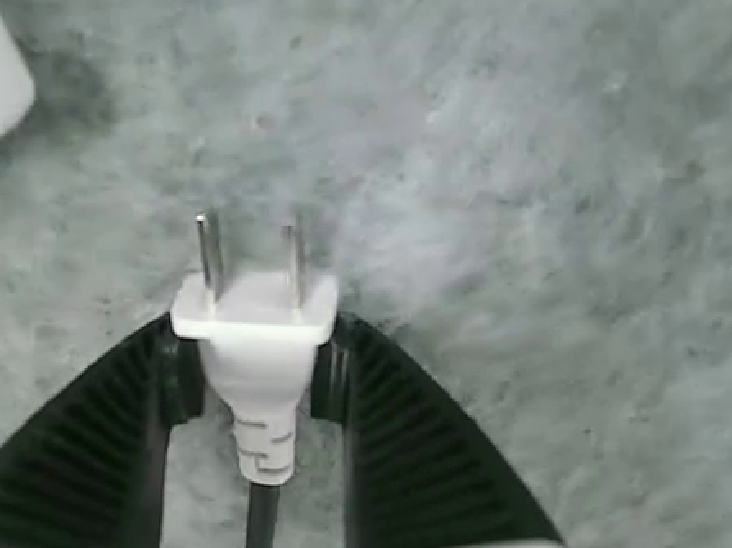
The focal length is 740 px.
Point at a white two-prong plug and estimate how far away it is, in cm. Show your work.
Location: (259, 323)
Endpoints: (172, 322), (313, 361)
Span in the image = sqrt((313 - 172)**2 + (361 - 322)**2) = 146 px
True span ~ 2.2 cm
Distance = focal length * true span / span in the image = 740 * 2.2 / 146 = 11.2 cm
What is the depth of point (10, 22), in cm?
9.5
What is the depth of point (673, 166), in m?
0.111
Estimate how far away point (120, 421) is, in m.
0.098
